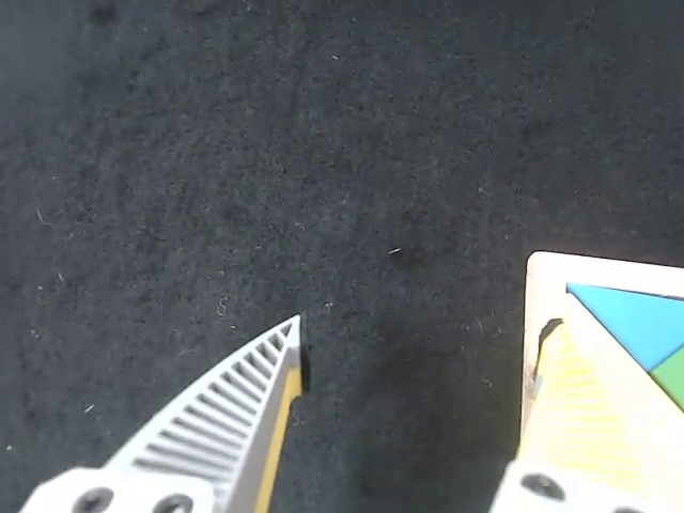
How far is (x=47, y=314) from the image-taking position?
6.78 inches

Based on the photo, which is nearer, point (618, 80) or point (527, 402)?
point (527, 402)

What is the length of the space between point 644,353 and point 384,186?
0.10 m

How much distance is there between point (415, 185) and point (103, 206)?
11.9 cm

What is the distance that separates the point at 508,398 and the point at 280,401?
0.268 ft

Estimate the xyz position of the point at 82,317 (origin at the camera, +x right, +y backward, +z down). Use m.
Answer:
(-0.086, -0.171, 0.023)

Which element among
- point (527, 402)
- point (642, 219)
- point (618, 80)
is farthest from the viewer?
point (618, 80)

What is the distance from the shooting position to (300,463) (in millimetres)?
149

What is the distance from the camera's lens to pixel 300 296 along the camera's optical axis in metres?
0.17

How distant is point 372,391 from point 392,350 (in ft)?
0.05

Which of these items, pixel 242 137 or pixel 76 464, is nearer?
pixel 76 464

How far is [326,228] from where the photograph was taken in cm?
17.6

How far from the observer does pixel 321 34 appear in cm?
21.0

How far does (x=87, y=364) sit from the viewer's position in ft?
0.54

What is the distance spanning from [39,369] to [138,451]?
10.5 centimetres

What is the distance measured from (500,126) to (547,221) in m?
0.04

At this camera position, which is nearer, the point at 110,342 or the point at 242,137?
the point at 110,342

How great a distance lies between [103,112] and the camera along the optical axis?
0.20 meters

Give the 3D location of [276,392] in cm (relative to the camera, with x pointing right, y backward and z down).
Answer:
(-1.1, -10.4, 3.0)

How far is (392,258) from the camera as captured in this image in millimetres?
171

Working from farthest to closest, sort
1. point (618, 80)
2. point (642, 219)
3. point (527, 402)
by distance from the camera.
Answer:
point (618, 80)
point (642, 219)
point (527, 402)

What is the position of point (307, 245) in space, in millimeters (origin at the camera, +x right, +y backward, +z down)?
(-8, -175, -2)

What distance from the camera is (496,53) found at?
19.9 centimetres
